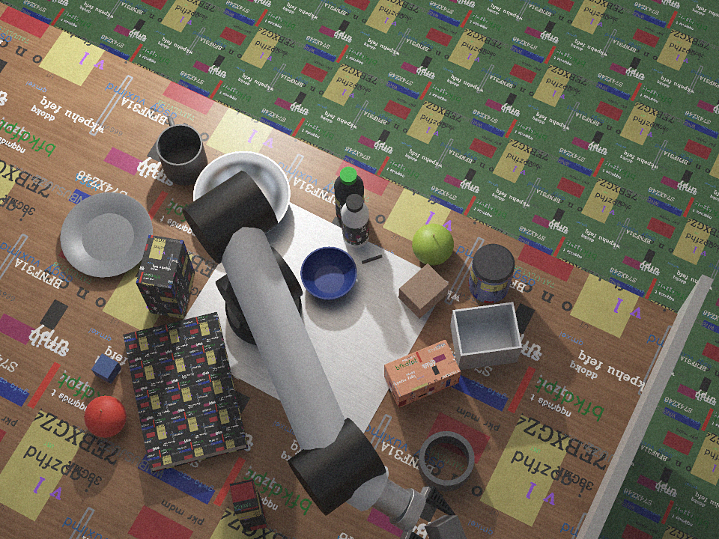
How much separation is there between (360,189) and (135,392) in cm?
53.0

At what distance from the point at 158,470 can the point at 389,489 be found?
0.461 meters

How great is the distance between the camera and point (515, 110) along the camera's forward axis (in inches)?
131.35

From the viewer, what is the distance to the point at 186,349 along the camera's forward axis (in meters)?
2.267

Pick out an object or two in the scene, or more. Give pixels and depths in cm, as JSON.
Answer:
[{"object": "box", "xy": [422, 373], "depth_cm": 220.6}, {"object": "bin", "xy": [485, 335], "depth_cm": 230.0}]

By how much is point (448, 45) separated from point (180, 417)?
61.37 inches

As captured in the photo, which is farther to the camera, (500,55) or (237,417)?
(500,55)

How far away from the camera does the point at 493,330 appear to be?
230.3cm

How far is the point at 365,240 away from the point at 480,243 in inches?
8.32

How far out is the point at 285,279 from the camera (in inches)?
85.76

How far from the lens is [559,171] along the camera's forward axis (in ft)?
10.731

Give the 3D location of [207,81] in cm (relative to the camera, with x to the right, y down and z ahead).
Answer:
(-39.8, -49.5, 338.0)

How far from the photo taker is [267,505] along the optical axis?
2.196 meters

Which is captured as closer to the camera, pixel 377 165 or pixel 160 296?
pixel 160 296

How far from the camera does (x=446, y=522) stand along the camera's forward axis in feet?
6.617

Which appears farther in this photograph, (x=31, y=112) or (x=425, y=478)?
(x=31, y=112)

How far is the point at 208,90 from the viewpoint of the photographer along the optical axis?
11.053ft

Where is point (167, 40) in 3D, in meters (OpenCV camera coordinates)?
(-0.512, -0.609, 3.426)
